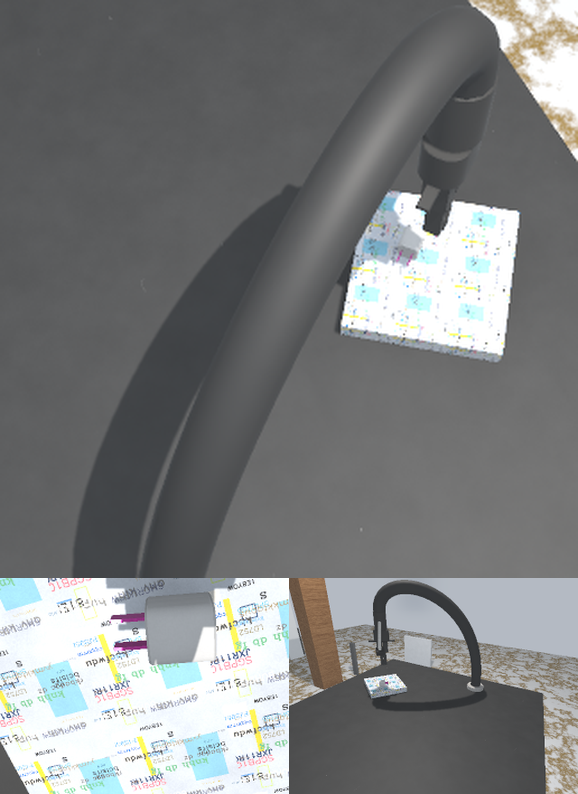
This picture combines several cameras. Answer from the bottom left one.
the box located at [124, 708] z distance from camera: 9 inches
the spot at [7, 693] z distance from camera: 9 inches
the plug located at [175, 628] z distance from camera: 7 inches
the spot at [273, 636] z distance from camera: 8 inches
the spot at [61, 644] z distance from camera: 8 inches
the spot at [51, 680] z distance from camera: 9 inches
